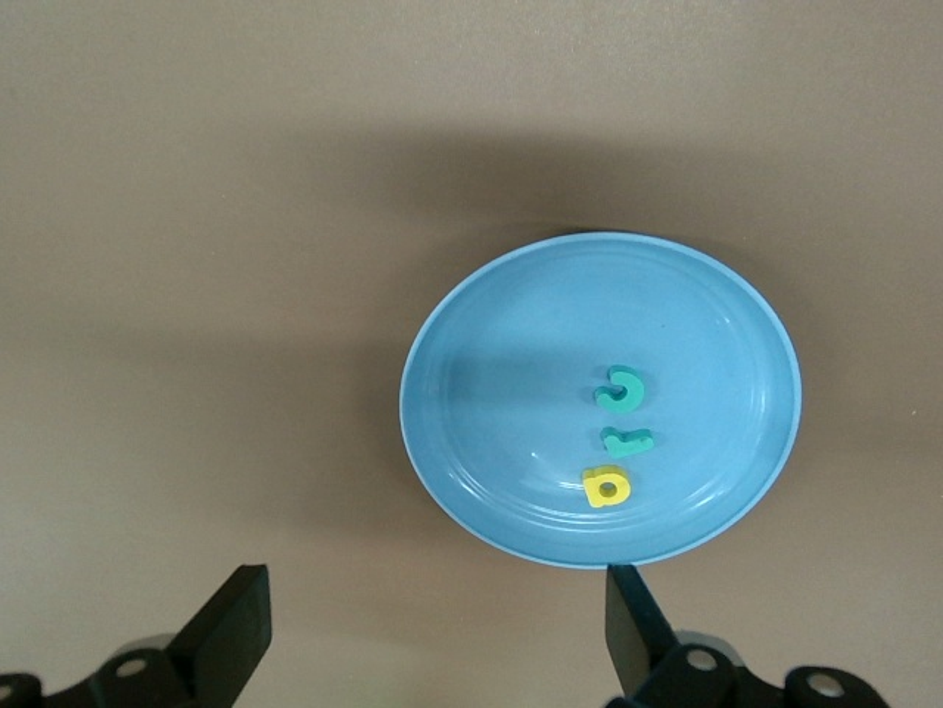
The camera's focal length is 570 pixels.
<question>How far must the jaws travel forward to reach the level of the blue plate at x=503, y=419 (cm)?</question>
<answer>15.2cm</answer>
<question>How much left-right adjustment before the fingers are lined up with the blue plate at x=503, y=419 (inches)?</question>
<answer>1.0in to the right</answer>
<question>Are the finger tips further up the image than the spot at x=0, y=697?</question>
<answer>yes</answer>
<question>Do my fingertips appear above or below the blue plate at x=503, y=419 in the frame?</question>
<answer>below</answer>
